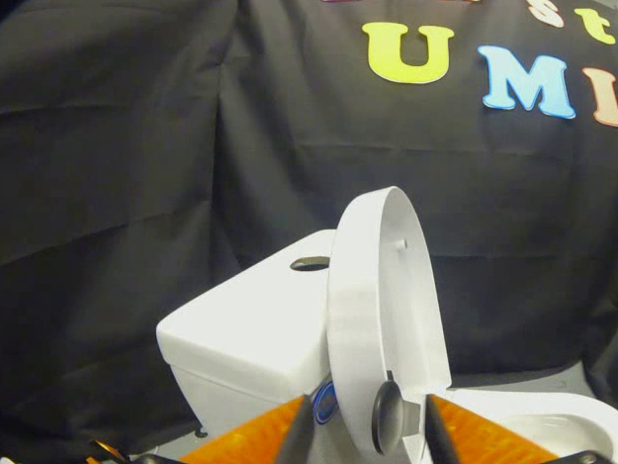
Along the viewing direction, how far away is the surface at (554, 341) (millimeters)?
About 928 millimeters.
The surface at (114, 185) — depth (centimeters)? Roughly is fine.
About 72 centimeters.
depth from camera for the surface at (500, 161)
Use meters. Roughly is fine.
About 0.88 meters.
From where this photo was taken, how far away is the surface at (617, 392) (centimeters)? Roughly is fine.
About 62 centimeters.
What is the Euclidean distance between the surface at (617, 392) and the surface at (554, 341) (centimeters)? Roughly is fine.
About 42 centimeters.
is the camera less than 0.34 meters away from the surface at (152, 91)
No.
